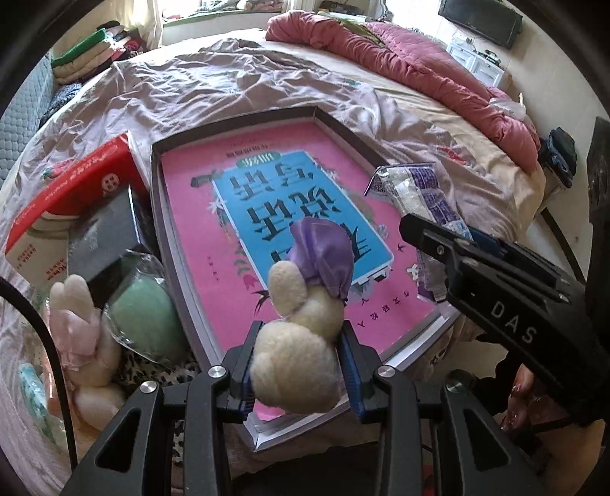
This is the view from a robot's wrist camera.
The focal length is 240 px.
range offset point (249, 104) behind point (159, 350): 0.183 metres
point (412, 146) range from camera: 0.296 metres
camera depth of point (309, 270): 0.106 metres
